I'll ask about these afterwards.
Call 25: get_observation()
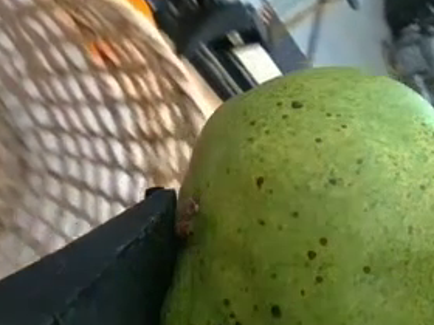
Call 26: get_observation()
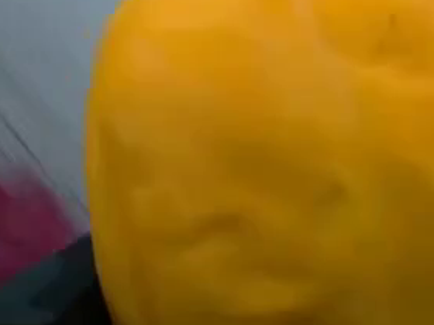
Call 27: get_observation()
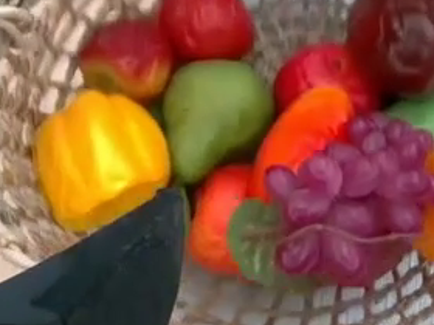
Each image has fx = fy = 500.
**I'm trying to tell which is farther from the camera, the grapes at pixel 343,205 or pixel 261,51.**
pixel 261,51

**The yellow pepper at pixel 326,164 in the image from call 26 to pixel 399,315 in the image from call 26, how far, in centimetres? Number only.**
2.1

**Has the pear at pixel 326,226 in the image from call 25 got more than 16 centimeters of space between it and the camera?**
no

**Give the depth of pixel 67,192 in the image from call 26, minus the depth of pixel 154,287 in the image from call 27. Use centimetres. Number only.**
14.7

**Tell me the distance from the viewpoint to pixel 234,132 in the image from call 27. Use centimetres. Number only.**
35.1

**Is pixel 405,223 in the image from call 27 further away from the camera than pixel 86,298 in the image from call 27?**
yes

